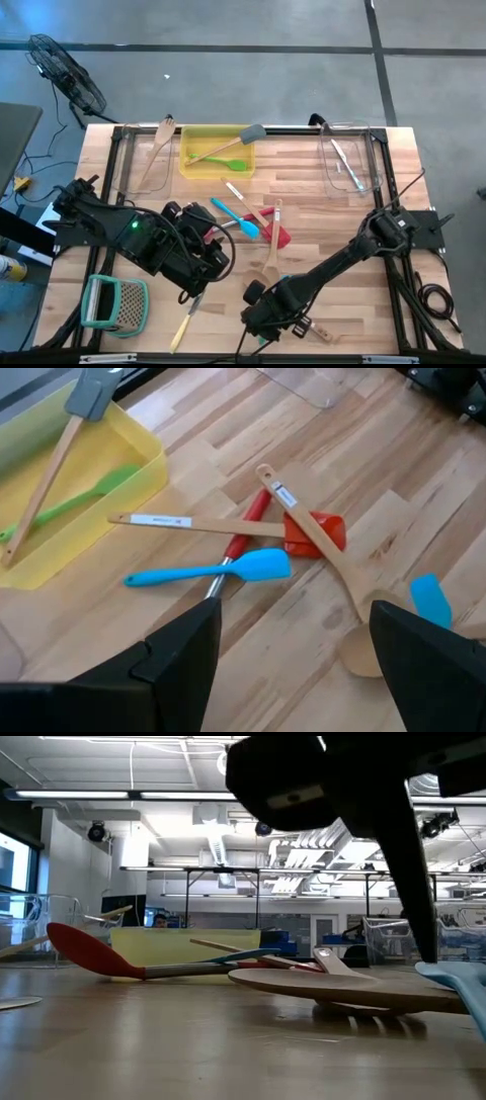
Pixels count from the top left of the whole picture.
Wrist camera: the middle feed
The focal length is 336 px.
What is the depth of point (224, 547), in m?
0.44
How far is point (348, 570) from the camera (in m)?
0.42
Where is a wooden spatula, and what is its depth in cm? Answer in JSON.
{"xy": [354, 578], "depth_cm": 41.9}
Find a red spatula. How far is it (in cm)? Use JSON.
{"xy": [194, 524], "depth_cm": 41.3}
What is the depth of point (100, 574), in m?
0.42
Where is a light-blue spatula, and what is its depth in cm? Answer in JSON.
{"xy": [211, 570], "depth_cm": 40.7}
